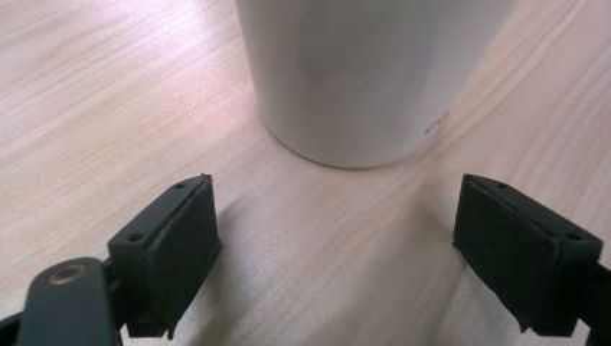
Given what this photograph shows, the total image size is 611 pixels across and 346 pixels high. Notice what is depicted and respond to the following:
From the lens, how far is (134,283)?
61 millimetres

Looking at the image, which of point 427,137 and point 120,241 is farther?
point 427,137

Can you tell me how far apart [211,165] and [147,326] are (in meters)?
0.070

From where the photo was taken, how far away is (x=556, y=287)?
2.41 inches

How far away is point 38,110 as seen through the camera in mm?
136

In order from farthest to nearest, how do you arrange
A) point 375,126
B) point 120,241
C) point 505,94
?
point 505,94 > point 375,126 > point 120,241

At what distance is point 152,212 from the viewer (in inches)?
2.74

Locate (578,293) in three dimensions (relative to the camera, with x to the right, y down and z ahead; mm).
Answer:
(54, 24, 61)

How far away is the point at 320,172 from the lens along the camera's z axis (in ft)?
0.405

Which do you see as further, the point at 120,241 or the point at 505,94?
the point at 505,94

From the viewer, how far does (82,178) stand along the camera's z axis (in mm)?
121

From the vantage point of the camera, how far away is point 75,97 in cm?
14.0

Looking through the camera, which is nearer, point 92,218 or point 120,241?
point 120,241

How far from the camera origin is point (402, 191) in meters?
0.120

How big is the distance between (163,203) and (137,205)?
0.052 m

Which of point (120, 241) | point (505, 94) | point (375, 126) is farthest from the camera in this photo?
point (505, 94)

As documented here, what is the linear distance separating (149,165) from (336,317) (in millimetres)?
91

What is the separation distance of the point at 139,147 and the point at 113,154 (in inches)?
0.41

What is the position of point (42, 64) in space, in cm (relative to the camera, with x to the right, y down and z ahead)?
(-12.7, -5.3, 15.0)

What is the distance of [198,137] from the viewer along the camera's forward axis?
131 millimetres

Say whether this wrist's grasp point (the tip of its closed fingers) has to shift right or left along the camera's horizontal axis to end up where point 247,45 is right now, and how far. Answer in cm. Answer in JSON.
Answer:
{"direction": "left", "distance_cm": 2.8}

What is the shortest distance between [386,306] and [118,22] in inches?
7.36

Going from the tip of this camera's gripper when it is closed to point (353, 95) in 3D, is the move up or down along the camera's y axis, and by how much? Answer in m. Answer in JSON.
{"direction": "up", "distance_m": 0.029}

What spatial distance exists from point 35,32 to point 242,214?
152 mm

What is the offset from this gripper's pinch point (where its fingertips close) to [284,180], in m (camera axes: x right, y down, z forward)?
(-0.018, -0.004, 0.008)

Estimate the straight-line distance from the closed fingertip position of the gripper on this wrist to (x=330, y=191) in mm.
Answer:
6

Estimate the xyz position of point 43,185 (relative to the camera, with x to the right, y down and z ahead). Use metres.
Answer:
(-0.101, 0.005, 0.120)
